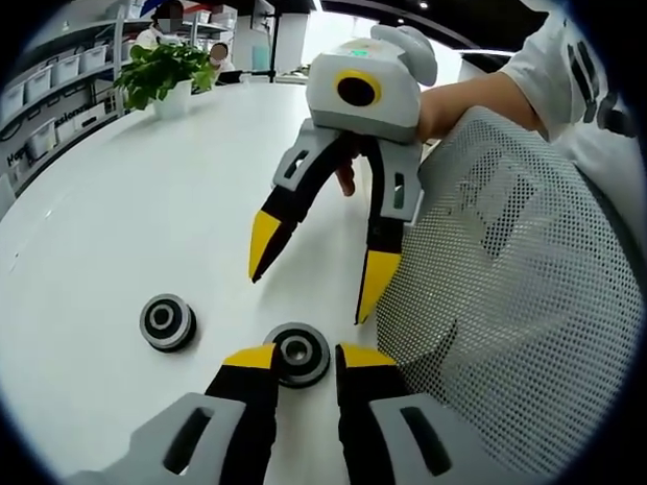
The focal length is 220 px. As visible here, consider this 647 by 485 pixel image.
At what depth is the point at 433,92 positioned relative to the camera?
6.89 inches

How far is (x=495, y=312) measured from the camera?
0.397 ft

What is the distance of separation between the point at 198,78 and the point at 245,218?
0.60 m

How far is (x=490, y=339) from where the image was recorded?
117 millimetres

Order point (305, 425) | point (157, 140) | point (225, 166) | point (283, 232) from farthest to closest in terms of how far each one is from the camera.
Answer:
1. point (157, 140)
2. point (225, 166)
3. point (283, 232)
4. point (305, 425)

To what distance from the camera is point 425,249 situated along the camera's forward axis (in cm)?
20.2

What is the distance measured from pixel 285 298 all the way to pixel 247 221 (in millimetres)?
98

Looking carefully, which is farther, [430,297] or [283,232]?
[430,297]

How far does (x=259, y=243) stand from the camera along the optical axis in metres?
0.15

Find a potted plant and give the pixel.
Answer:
[160,69]

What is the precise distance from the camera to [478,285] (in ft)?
0.46

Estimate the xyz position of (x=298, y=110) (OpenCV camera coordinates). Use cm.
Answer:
(-7.7, -43.6, 63.1)

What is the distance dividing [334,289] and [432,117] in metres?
0.19

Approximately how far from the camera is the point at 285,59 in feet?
12.18

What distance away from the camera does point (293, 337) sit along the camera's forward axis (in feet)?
0.41

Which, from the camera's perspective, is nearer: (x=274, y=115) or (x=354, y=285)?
(x=354, y=285)

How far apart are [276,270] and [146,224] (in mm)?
166

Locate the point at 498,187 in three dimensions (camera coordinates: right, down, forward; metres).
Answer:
(0.148, -0.047, 0.139)
